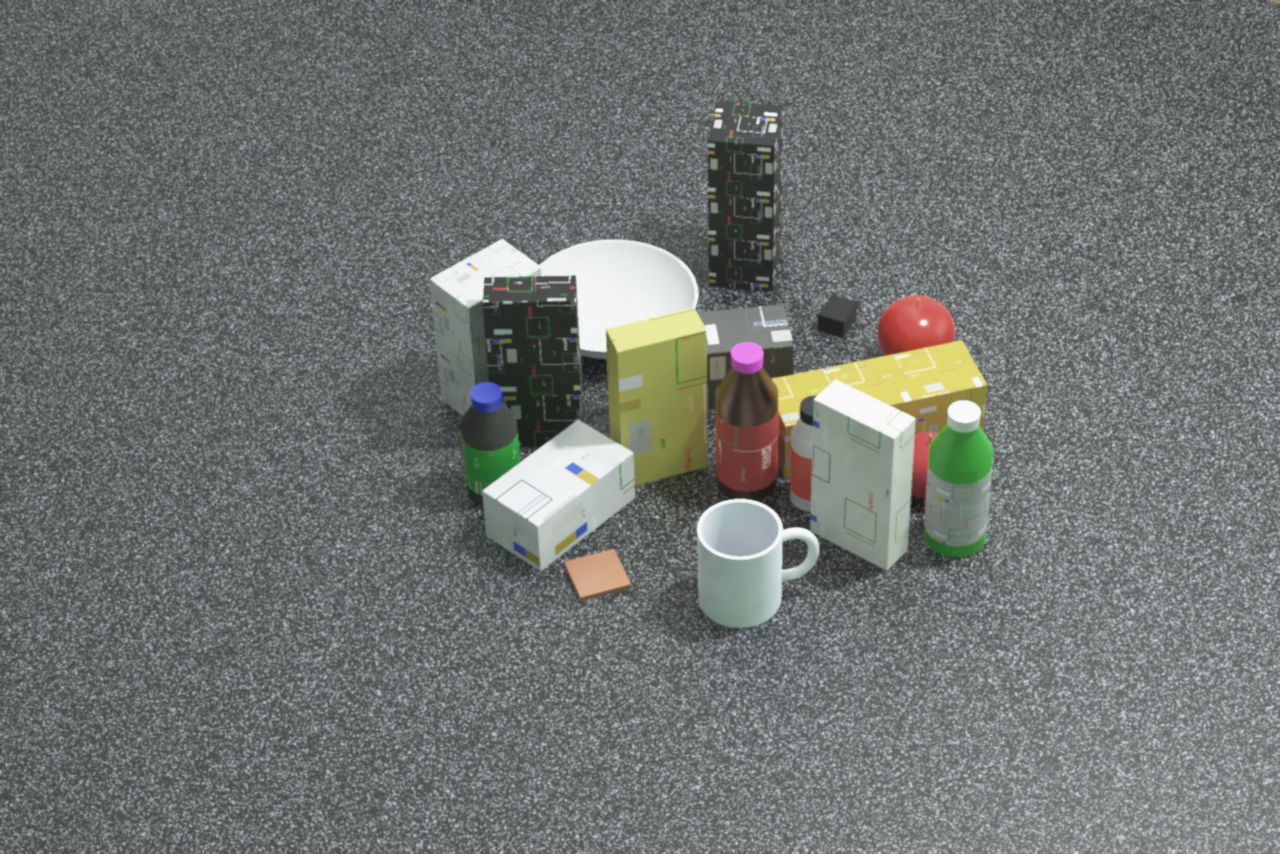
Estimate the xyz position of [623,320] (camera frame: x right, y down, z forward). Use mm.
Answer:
(-18, -114, 2844)

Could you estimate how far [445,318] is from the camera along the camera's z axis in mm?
2668

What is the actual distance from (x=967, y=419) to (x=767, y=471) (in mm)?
234

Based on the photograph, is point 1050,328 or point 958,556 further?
point 1050,328

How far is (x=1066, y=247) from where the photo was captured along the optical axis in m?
2.92

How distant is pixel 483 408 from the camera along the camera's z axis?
257.1cm

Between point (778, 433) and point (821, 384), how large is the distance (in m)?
0.07

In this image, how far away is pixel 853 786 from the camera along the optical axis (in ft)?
7.78

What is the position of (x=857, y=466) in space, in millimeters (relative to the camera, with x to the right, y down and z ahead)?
(205, 37, 2504)

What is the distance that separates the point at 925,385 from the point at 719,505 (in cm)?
28.2

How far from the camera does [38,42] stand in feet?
10.72

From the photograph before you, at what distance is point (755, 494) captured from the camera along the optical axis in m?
2.63

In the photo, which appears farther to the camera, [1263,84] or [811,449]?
[1263,84]

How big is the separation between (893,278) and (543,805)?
31.92 inches

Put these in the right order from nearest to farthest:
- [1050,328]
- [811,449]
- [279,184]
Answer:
[811,449]
[1050,328]
[279,184]

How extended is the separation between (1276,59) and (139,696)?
1572mm

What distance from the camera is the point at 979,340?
2.81 meters

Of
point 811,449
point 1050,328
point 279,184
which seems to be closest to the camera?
point 811,449

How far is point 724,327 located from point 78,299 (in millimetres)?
722

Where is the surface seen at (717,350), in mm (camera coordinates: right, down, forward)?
(78, -77, 2691)

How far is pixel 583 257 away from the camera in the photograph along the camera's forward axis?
9.445 feet

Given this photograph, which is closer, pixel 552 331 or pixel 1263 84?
pixel 552 331

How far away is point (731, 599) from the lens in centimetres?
249.1
